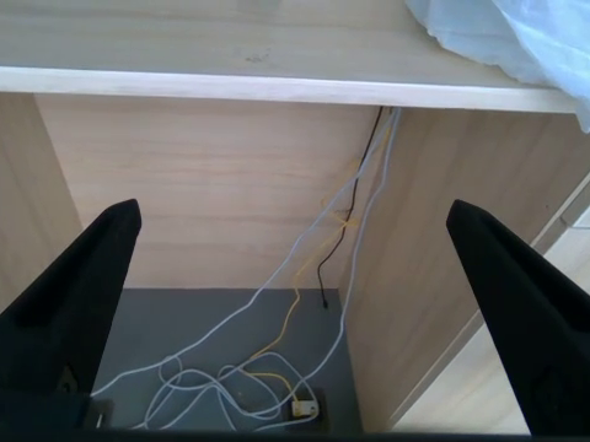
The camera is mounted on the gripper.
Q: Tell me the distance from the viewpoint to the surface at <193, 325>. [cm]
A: about 117.0 centimetres
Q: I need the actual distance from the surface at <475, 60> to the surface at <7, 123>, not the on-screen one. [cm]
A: about 73.6 centimetres
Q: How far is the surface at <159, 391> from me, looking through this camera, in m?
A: about 1.043 metres
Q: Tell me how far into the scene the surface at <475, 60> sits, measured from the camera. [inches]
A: about 13.3 inches
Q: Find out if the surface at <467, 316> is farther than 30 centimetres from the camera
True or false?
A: true
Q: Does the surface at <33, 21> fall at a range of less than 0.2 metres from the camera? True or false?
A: false
